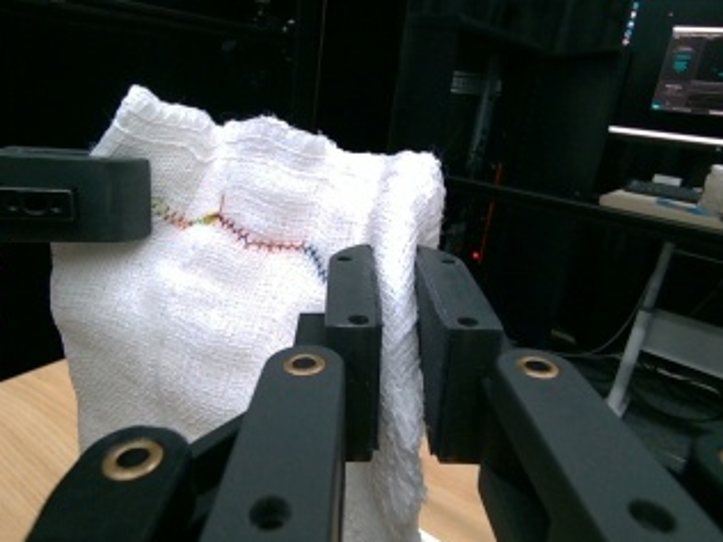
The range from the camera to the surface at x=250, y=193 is 0.14 m.
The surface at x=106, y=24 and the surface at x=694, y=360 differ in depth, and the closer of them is the surface at x=106, y=24.
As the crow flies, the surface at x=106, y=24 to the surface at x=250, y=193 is 1.15 m.
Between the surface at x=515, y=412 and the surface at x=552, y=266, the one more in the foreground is the surface at x=515, y=412.
